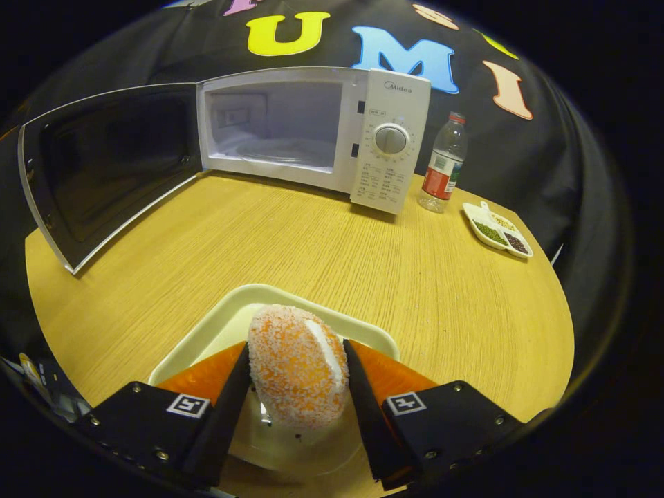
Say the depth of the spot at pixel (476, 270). approx. 10.9 inches
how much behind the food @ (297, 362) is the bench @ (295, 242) approx. 6.5 inches
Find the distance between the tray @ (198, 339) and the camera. approx. 5.4 inches
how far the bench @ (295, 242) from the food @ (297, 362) approx. 7.2 inches
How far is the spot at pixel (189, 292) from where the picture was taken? approx. 7.1 inches
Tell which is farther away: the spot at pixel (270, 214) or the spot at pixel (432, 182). the spot at pixel (432, 182)
